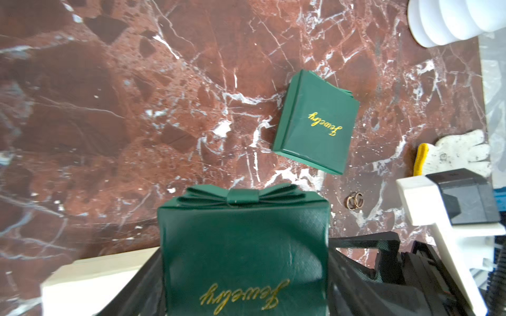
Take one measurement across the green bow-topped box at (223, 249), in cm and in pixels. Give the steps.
True size ≈ 7.9 cm
Edge pixels: (161, 249), (327, 249)
Size in the image = 327 - 161 = 166 px
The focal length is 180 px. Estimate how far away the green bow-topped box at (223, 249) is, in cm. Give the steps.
Distance = focal length × true size / size in the image = 180 × 7.9 / 166 = 8.6 cm
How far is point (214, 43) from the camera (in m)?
0.190
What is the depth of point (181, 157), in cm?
17.9
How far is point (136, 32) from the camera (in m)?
0.166
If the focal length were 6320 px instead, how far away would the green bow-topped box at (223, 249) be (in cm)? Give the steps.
Distance = focal length × true size / size in the image = 6320 × 7.9 / 166 = 300.8 cm
